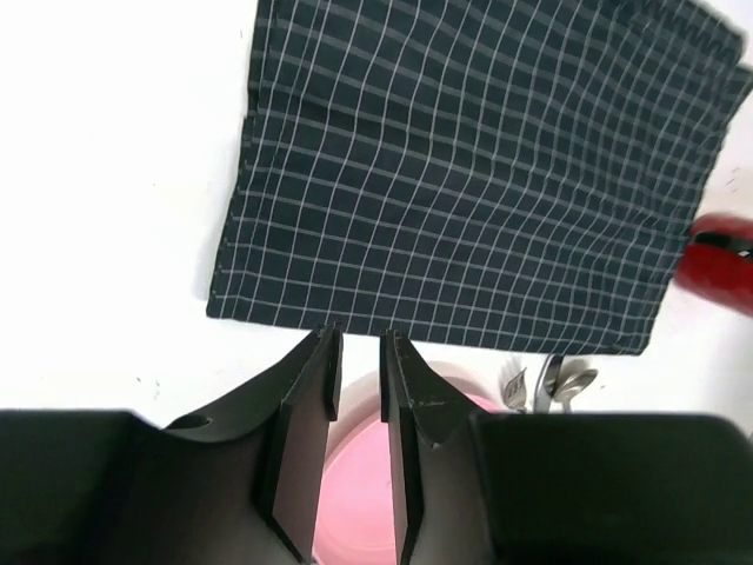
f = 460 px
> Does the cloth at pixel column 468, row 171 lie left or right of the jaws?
Pretty sure it's right.
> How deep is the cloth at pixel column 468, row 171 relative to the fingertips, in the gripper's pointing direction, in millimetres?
Close to 182 millimetres.
